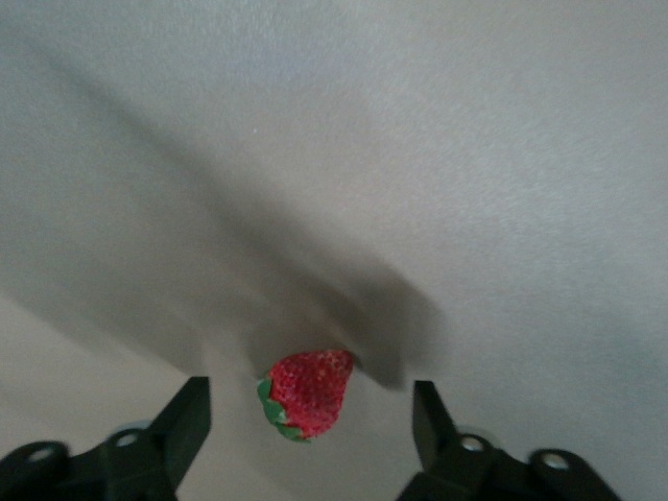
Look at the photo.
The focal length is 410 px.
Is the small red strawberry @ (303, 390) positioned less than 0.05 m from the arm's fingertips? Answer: yes
